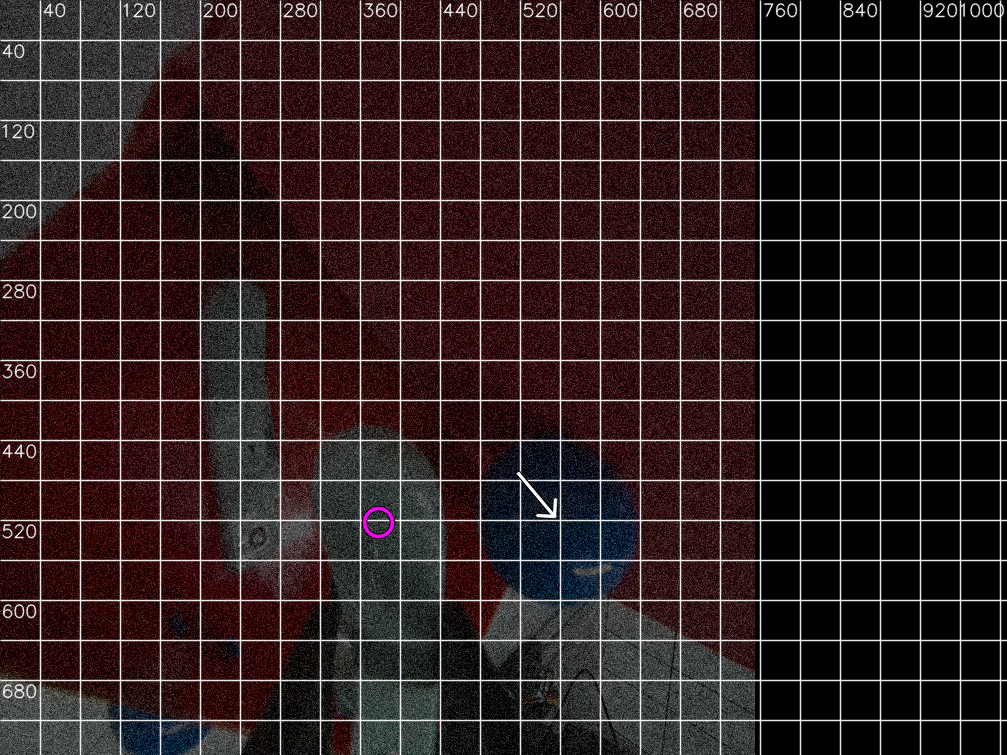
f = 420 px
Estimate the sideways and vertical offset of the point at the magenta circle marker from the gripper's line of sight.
Right by 2mm, then up by 30mm
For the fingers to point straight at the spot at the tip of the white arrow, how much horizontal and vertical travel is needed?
Right by 31mm, then up by 36mm
